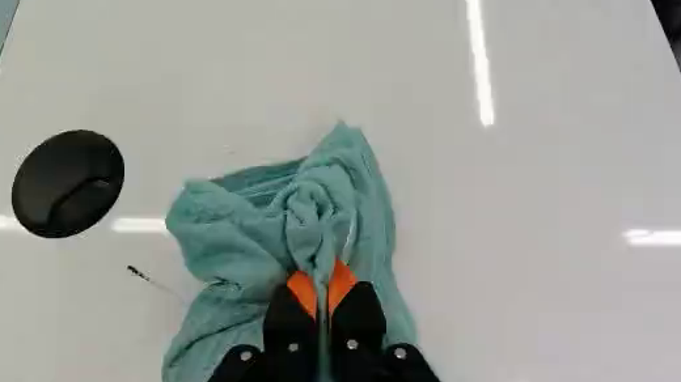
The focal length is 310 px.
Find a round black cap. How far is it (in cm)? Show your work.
Location: (67, 183)
Endpoints: (18, 221), (117, 147)
Apparent span = √((117 − 18)² + (221 − 147)²) = 124 px
Physical span ≈ 9.1 cm
Distance from the camera = focal length × physical span / apparent span = 310 × 9.1 / 124 = 22.8 cm
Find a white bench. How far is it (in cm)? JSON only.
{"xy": [218, 25], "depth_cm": 27.4}
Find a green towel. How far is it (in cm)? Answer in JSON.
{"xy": [347, 202], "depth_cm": 17.7}
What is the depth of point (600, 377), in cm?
19.4
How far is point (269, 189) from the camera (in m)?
0.191
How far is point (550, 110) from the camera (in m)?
0.245
